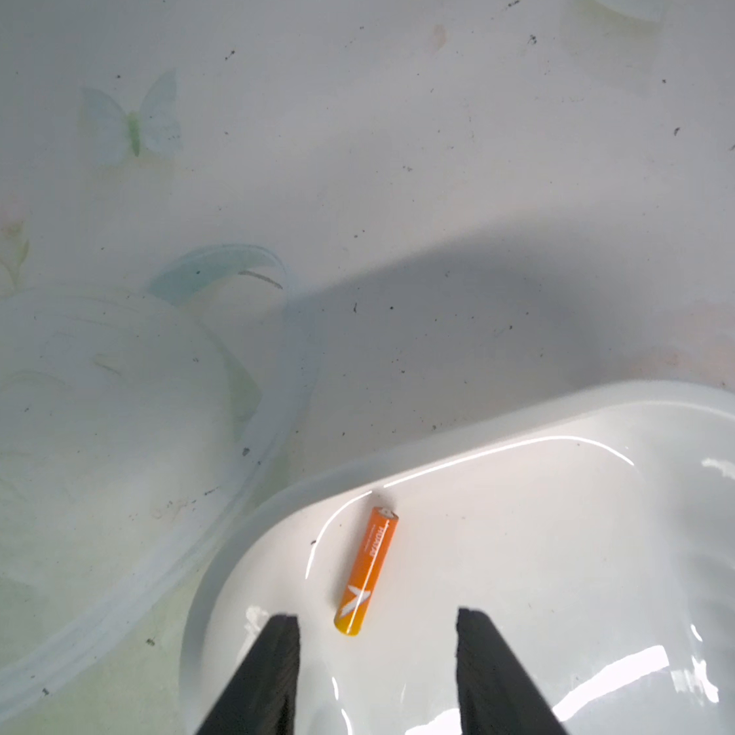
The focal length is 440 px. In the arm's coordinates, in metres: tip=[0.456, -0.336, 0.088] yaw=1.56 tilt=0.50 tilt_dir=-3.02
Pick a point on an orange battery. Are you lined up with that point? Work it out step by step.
Orange battery: at (366, 566)
Going straight down, the gripper lands at: (392, 514)
Gap right in the picture ≈ -0.010 m
Gap up in the picture ≈ -0.017 m
Picture right, in the arm's axes = (cos(yaw), sin(yaw)) = (cos(1.56), sin(1.56)) = (0.011, 1.000)
Picture up, in the arm's axes = (-sin(yaw), cos(yaw)) = (-1.000, 0.011)
Move = gap right * picture right + gap up * picture up = -0.010 * (0.011, 1.000) + (-0.017) * (-1.000, 0.011) = (0.017, -0.010) m
Goal = tip + move = (0.456, -0.336) + (0.017, -0.010) = (0.473, -0.346) m
Distance to move = sqrt(0.017^2 + (-0.010)^2) = 0.01972 m
Lined up (within 0.02 m)? 0.01972 < 0.02, so yes
